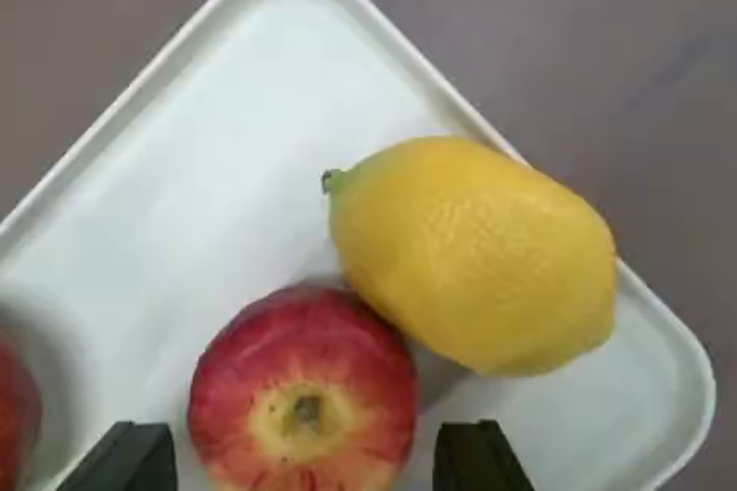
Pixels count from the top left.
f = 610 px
<question>Hey, could you tell me where the red apple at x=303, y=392 sits relative to the gripper camera? Give me x, y, z in centimetres, with the axes defined as x forward, y left, z up.</question>
<answer>[16.4, 1.2, -4.0]</answer>
<question>Measured from the camera, what are the coordinates of the lemon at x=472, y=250 along x forward, y left, z up? Please use centimetres.</question>
<answer>[15.2, -3.1, -0.1]</answer>
